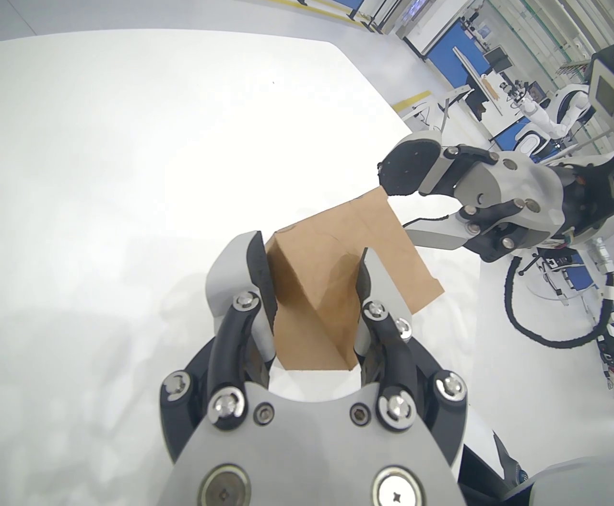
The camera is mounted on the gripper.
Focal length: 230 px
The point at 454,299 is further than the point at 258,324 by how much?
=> Approximately 268 mm.
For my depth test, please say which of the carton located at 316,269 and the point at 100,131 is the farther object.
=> The point at 100,131.
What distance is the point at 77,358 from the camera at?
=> Approximately 116 mm.
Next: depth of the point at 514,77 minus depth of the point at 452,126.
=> Approximately 514 mm.
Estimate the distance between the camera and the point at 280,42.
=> Approximately 384 mm.
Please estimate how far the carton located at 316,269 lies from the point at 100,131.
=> Approximately 206 mm.
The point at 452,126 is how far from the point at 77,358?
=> Approximately 4379 mm.
